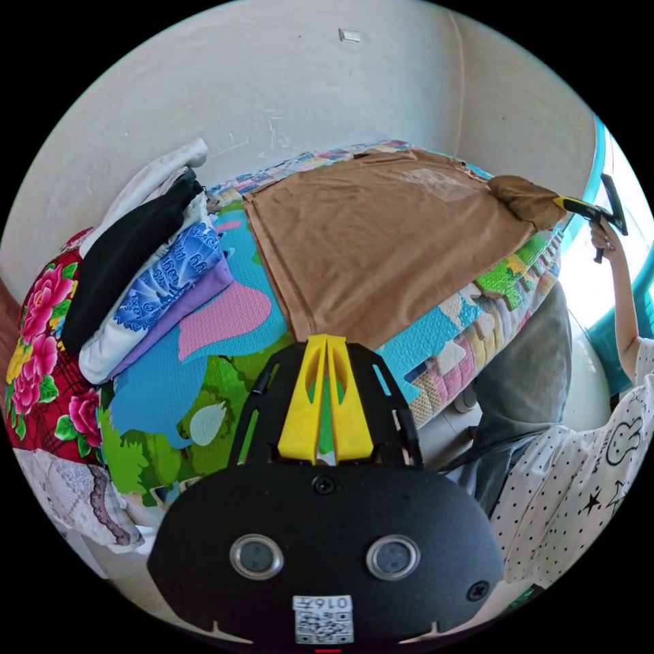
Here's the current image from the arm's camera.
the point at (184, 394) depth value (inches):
8
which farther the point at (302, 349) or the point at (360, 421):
point at (302, 349)
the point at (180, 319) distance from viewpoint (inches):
10
